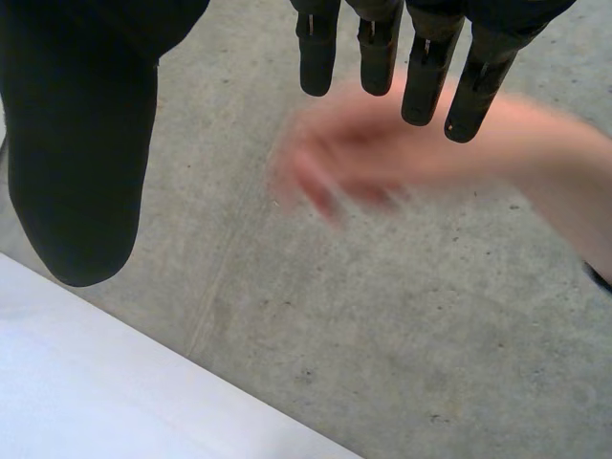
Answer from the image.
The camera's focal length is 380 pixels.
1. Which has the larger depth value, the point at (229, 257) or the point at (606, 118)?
point at (229, 257)
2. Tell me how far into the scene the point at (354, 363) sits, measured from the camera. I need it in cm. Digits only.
60
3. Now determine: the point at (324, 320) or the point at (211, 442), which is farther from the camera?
point at (324, 320)
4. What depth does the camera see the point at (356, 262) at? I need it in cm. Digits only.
61
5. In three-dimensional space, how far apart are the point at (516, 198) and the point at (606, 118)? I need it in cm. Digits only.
15
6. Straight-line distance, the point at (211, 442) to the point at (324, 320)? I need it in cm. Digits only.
24
